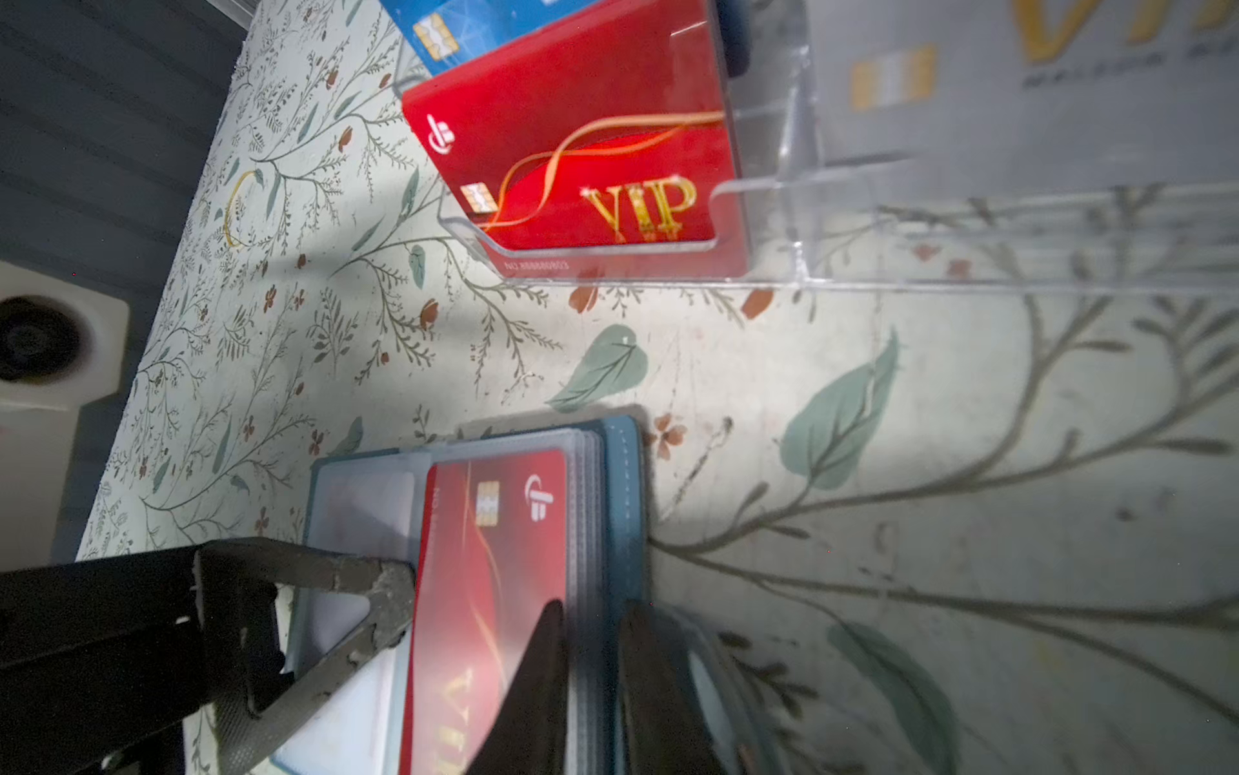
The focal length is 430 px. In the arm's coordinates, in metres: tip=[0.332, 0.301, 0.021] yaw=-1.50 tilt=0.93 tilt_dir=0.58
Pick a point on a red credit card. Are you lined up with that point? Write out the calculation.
Red credit card: pixel (489, 577)
Spot straight below the gripper: (596, 625)
Offset right in the image: about -0.031 m
Offset up in the image: about 0.008 m
Image right, in the arm's axes = (cos(yaw), sin(yaw)) = (cos(-1.50), sin(-1.50)) = (0.071, -0.997)
Image up, in the arm's axes = (-sin(yaw), cos(yaw)) = (0.997, 0.071)
Move = offset right * image right + offset up * image up = -0.031 * (0.071, -0.997) + 0.008 * (0.997, 0.071) = (0.006, 0.031) m
New position = tip + move = (0.332, 0.301) + (0.006, 0.031) = (0.338, 0.332) m
Distance to move = sqrt(0.006^2 + 0.031^2) = 0.032 m
Lined up (within 0.02 m)? 0.032 >= 0.02, so no
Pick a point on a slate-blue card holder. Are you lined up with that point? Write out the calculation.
Slate-blue card holder: pixel (623, 483)
Spot straight below the gripper: (596, 625)
Offset right in the image: about 0.004 m
Offset up in the image: about 0.029 m
Image right, in the arm's axes = (cos(yaw), sin(yaw)) = (cos(-1.50), sin(-1.50)) = (0.071, -0.997)
Image up, in the arm's axes = (-sin(yaw), cos(yaw)) = (0.997, 0.071)
Move = offset right * image right + offset up * image up = 0.004 * (0.071, -0.997) + 0.029 * (0.997, 0.071) = (0.029, -0.002) m
New position = tip + move = (0.332, 0.301) + (0.029, -0.002) = (0.361, 0.299) m
Distance to move = sqrt(0.029^2 + (-0.002)^2) = 0.029 m
Lined up (within 0.02 m)? 0.029 >= 0.02, so no
